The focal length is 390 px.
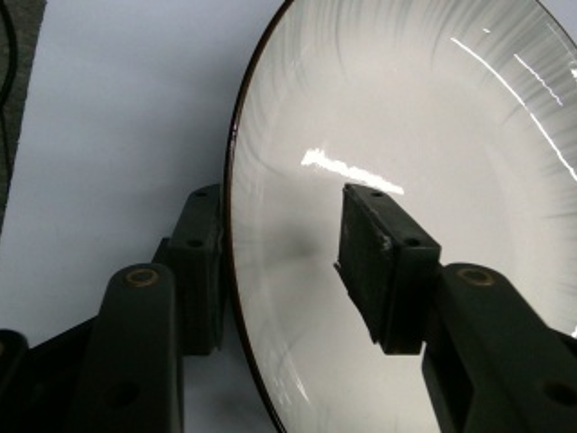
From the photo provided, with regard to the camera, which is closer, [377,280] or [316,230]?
[377,280]

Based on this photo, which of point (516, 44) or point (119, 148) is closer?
point (119, 148)

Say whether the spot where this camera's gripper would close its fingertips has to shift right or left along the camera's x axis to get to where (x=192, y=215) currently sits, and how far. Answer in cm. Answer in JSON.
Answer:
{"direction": "left", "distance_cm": 2.2}

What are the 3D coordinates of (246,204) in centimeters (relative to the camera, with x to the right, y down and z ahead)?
(-1.1, -0.3, 10.2)

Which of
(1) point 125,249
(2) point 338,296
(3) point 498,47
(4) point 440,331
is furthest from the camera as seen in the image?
(3) point 498,47

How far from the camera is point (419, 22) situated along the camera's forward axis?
14.3cm

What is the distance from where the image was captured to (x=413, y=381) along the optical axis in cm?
13.2

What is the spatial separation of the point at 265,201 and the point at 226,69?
0.133 feet

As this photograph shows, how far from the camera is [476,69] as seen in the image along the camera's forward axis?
161 mm

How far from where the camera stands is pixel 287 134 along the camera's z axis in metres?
0.119

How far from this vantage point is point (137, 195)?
0.097 metres

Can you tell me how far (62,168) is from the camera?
8.9cm

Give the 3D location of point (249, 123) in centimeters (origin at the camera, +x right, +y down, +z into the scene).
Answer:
(-1.0, -2.4, 10.0)

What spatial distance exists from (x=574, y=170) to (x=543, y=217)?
0.075 ft

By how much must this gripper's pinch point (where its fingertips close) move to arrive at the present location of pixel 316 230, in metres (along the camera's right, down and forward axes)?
(0.007, 0.002, 0.008)

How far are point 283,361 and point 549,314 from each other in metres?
0.124

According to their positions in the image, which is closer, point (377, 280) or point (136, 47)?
point (377, 280)

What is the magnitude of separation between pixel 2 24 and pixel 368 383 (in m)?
0.814

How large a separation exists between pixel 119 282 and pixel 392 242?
0.050 metres

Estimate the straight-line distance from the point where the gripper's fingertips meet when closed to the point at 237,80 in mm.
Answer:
46

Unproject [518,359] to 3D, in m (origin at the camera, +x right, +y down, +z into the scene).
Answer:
(0.031, 0.019, 0.055)

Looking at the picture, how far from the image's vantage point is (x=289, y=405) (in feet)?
0.351

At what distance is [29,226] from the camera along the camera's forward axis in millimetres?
84

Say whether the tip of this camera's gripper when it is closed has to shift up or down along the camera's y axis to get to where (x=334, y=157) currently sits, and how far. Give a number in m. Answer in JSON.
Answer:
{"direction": "up", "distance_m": 0.021}

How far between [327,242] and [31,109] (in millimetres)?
85

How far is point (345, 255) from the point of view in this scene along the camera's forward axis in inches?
3.88

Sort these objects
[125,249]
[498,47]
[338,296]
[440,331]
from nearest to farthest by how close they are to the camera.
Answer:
[440,331]
[125,249]
[338,296]
[498,47]
